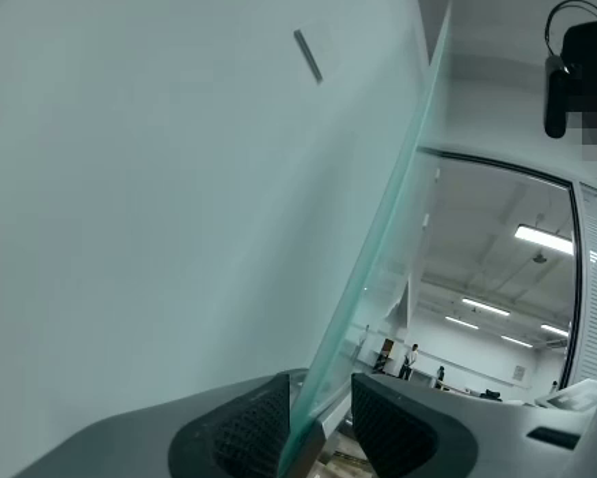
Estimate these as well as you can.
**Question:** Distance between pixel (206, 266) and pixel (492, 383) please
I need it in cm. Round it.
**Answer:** Approximately 778 centimeters.

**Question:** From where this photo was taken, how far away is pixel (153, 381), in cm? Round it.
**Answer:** Looks like 17 centimeters.

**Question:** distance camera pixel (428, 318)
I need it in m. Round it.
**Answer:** Close to 5.70 meters.

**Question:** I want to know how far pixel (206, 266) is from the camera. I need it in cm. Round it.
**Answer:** Looks like 22 centimeters.

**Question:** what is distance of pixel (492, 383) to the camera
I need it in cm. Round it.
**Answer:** The camera is 354 centimeters from pixel (492, 383).

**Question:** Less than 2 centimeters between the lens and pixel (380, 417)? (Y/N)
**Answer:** N.

